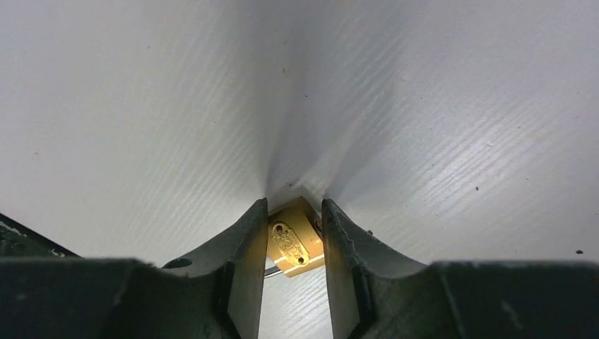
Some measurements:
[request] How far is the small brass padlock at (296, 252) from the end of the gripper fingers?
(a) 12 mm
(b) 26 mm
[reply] b
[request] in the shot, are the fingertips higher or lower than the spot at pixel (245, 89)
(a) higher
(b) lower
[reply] b
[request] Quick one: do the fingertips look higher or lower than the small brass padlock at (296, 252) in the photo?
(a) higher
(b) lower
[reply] a
